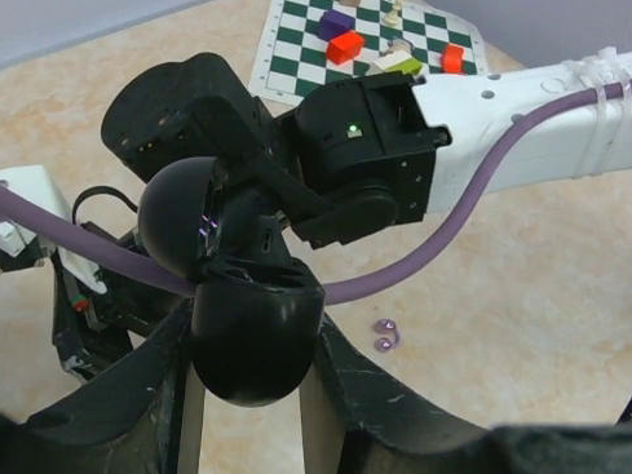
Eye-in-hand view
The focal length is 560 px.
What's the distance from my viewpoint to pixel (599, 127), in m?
approximately 0.307 m
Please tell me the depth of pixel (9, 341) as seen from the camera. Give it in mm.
approximately 421 mm
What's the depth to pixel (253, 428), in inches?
approximately 17.2 in
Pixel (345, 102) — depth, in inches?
approximately 12.2 in
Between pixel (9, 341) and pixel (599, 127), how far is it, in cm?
approximately 43.1 cm
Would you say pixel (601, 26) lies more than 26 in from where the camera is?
yes
